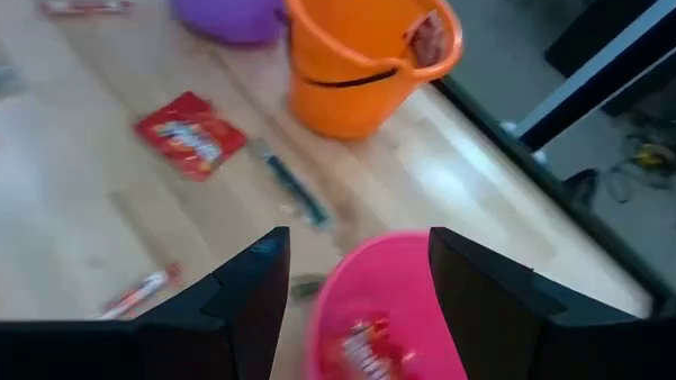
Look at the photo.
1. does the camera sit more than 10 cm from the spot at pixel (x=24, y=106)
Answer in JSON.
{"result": true}
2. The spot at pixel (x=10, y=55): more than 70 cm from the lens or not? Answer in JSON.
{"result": false}
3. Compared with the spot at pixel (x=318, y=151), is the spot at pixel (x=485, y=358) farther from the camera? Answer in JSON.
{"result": false}
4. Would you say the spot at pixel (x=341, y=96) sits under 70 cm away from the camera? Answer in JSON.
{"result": true}
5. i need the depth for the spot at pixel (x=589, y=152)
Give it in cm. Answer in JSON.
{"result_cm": 203.2}
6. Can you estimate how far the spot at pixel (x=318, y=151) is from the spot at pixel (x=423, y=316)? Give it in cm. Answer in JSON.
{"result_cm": 19.5}
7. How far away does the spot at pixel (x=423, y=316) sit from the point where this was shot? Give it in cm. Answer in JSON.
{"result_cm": 29.5}
